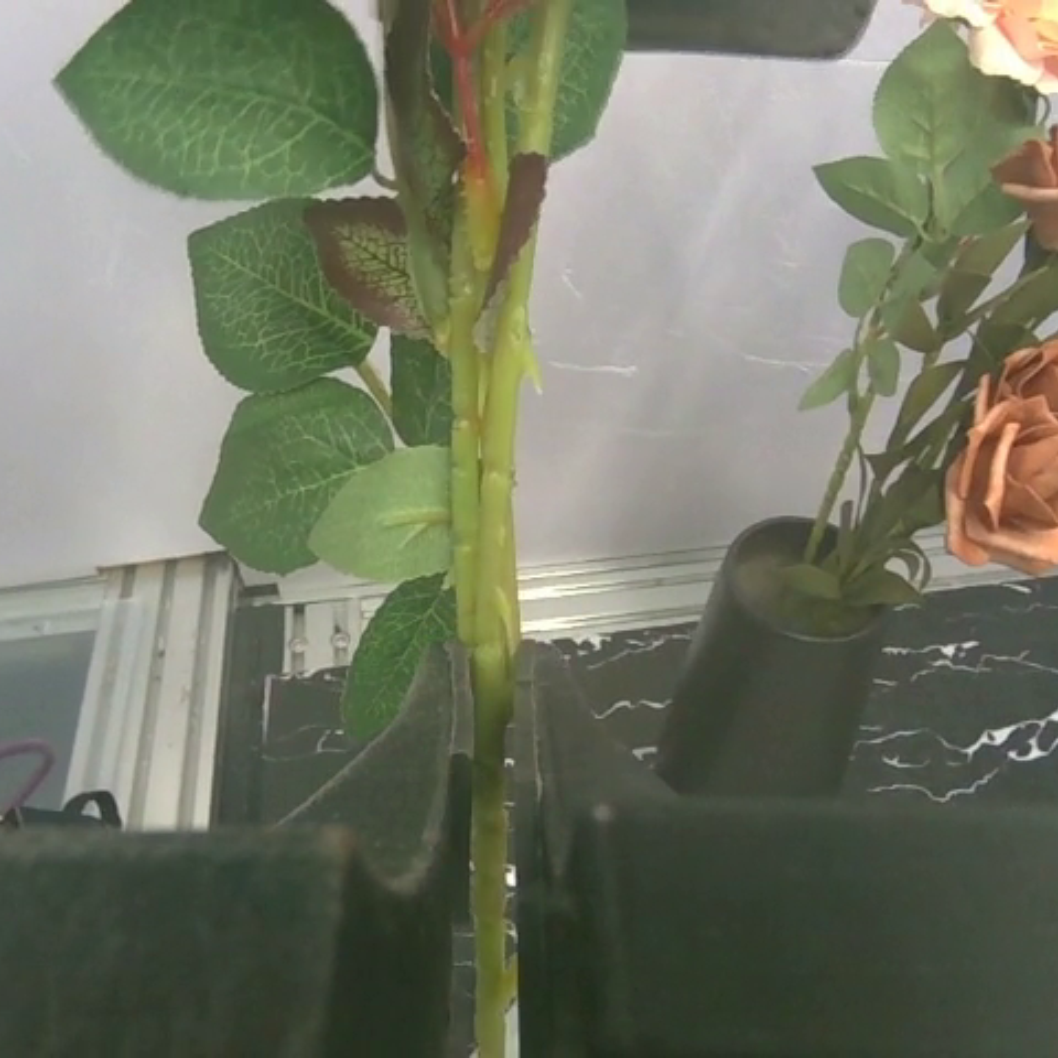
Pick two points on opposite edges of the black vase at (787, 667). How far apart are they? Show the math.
Physical size ~ 7.8 cm
Opposite edges: (692, 641), (869, 691)
Size in pixels = sqrt((869 - 692)**2 + (691 - 641)**2) = 184 px
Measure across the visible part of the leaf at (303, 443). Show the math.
Physical size ~ 3.3 cm
Opposite edges: (230, 550), (343, 385)
Size in pixels = sqrt((343 - 230)**2 + (550 - 385)**2) = 200 px
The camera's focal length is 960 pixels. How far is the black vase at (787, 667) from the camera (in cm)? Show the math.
Depth = focal length * physical size / size in pixels = 960 * 7.8 / 184 = 40.7 cm
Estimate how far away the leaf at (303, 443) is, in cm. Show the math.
Depth = focal length * physical size / size in pixels = 960 * 3.3 / 200 = 15.8 cm
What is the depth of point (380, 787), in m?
0.087
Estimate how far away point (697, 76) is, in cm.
49.6
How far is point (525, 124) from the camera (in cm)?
11.1
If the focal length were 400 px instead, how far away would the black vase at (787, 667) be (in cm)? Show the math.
Depth = focal length * physical size / size in pixels = 400 * 7.8 / 184 = 17.0 cm
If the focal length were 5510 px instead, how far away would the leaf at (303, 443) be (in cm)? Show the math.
Depth = focal length * physical size / size in pixels = 5510 * 3.3 / 200 = 90.9 cm
